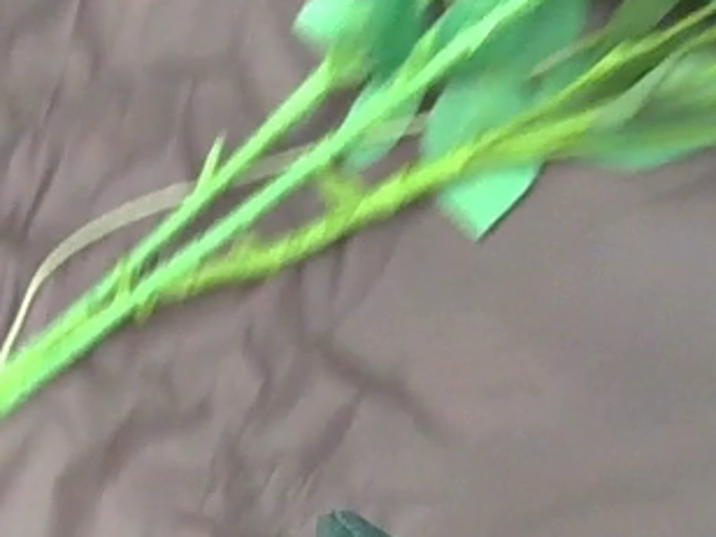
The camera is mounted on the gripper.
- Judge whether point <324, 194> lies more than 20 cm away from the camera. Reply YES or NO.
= YES.
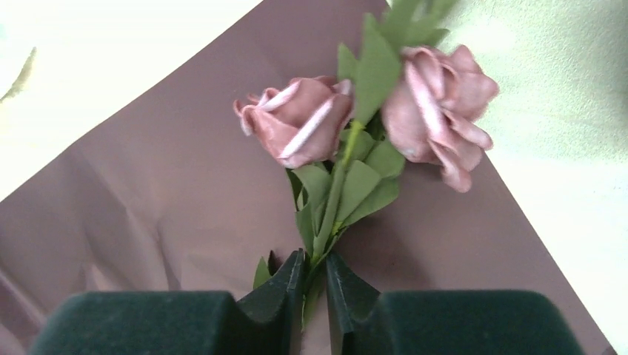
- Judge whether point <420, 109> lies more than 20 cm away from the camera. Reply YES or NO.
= NO.
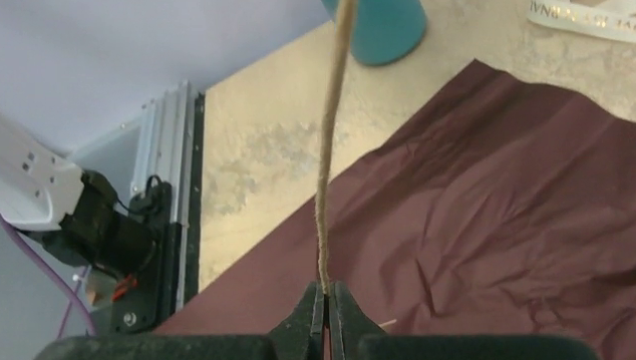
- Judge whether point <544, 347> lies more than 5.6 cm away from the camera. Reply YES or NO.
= NO.
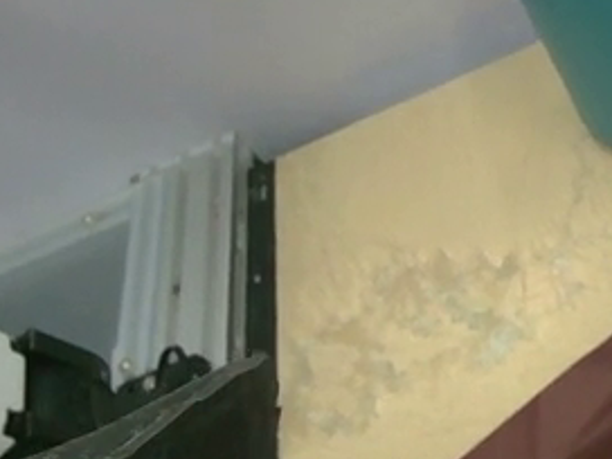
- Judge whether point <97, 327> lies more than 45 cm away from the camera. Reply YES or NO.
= YES.
